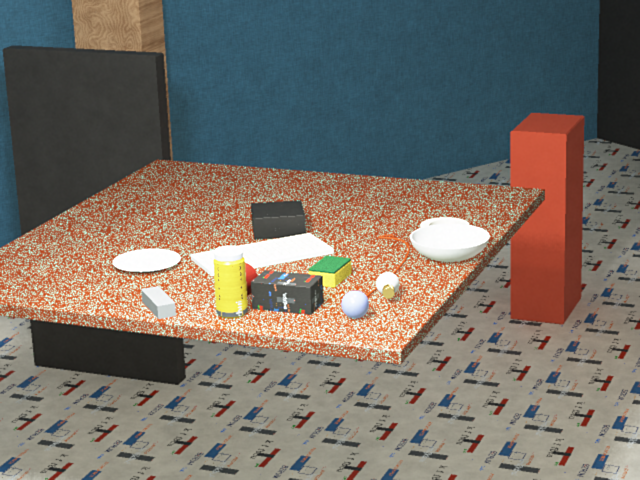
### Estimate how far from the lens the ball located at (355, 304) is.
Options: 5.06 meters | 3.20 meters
3.20 meters

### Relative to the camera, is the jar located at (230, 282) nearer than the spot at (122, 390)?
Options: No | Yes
Yes

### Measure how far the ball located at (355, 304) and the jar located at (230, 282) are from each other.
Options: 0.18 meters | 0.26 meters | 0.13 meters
0.26 meters

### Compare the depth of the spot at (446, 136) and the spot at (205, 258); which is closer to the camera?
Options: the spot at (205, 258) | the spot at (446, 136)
the spot at (205, 258)

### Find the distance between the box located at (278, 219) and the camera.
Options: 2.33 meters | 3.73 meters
3.73 meters

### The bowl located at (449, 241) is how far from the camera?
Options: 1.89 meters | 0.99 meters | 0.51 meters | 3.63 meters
3.63 meters

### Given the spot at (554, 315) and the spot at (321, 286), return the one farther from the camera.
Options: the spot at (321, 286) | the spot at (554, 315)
the spot at (554, 315)

